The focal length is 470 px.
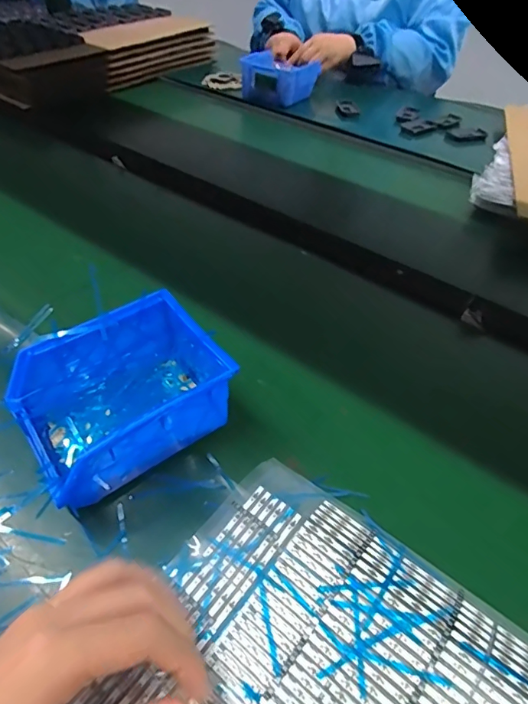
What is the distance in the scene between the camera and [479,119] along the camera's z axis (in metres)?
0.892

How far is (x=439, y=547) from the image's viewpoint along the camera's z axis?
0.329 meters

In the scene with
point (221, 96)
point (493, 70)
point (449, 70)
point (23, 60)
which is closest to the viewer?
point (23, 60)

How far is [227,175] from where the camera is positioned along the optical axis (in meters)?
0.739

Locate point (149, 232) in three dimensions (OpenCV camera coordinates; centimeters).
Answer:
(-17.4, -18.3, 71.2)

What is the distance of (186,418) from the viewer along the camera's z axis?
1.084 ft

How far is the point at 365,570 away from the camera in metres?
0.294

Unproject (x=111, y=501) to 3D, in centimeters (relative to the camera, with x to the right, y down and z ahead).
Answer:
(-10.8, 10.6, 33.0)

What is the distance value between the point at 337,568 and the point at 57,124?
104.1 centimetres

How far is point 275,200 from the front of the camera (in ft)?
2.370

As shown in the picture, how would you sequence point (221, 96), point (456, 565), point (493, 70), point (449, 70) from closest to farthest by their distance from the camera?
point (456, 565) < point (221, 96) < point (449, 70) < point (493, 70)

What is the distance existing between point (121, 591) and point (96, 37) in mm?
1192

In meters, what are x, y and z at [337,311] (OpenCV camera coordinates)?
(0.091, -0.050, 0.584)

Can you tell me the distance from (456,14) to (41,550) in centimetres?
129.1

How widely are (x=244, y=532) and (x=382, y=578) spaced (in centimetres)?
9.2

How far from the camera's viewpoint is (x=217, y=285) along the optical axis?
662mm

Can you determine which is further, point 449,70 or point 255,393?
point 449,70

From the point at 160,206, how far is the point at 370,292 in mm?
350

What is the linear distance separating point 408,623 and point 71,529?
0.730 feet

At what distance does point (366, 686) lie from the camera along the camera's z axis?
0.845 ft

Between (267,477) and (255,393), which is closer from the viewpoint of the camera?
(267,477)

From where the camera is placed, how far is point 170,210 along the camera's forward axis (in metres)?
0.699
